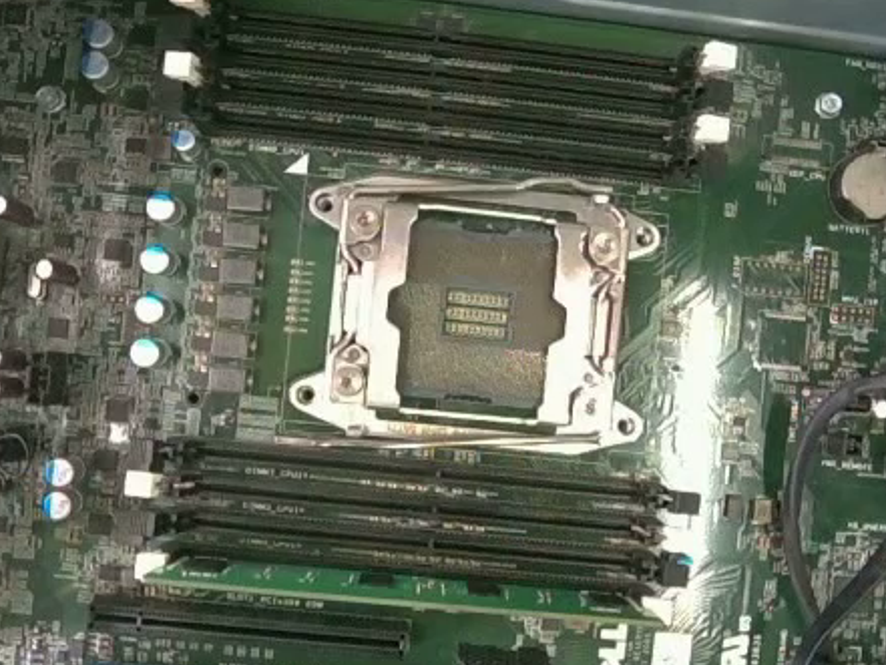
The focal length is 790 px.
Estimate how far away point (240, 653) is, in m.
0.231
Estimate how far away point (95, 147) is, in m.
0.229
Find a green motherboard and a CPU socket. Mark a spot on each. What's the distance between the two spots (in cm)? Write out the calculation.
Green motherboard: at (792, 280), depth ≈ 23.8 cm
CPU socket: at (479, 292), depth ≈ 23.1 cm
Gap across the image ≈ 9.5 cm
Depth gap = 23.8 - 23.1 = 0.7 cm
Straight-line distance = √(gap across the image² + depth gap²) = √(9.5² + 0.7²) = 9.5 cm
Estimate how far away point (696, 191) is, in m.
0.236
